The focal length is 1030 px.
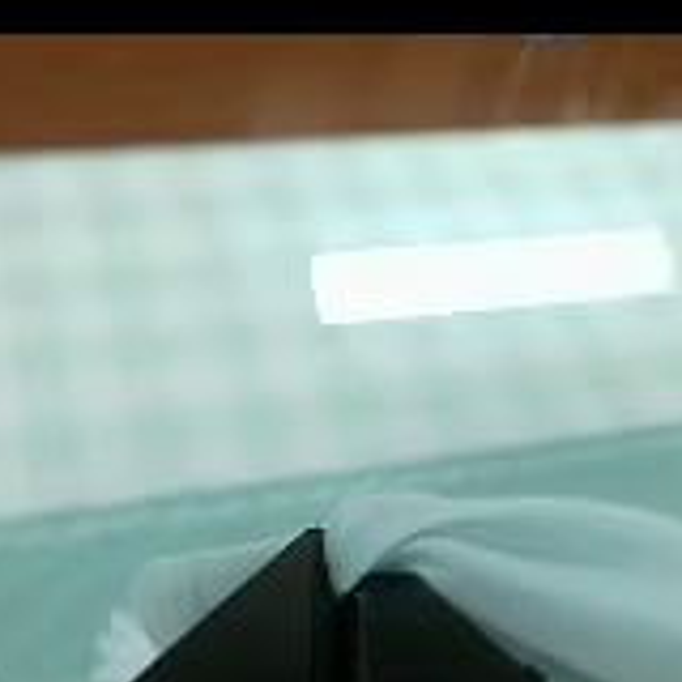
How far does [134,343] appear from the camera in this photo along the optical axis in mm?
805

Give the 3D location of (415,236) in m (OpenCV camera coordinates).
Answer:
(0.067, -0.093, 0.925)

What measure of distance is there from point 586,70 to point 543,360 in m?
0.411

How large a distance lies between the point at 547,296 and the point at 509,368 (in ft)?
0.311

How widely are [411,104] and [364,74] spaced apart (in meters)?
0.059

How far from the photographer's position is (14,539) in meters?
0.684

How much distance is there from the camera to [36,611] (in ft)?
2.149

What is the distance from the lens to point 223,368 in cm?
80.3

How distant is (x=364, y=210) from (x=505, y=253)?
13.2 centimetres

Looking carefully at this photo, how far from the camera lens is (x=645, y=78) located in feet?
3.688

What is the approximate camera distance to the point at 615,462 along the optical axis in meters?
0.803

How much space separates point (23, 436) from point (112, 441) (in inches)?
2.48

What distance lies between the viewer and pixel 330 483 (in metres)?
0.752

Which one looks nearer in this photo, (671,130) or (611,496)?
(611,496)

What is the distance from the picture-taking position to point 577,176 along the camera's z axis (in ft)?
3.305

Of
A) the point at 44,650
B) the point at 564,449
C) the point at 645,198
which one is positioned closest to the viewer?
the point at 44,650

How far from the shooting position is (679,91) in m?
1.120

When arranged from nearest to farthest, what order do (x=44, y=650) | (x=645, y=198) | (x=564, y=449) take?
(x=44, y=650) → (x=564, y=449) → (x=645, y=198)

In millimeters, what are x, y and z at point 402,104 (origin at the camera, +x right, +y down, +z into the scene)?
(61, -234, 1032)

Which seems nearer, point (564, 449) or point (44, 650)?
point (44, 650)

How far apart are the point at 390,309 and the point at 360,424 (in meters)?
0.123

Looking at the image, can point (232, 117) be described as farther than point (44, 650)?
Yes

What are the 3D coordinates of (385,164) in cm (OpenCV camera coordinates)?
(4.2, -16.6, 97.4)
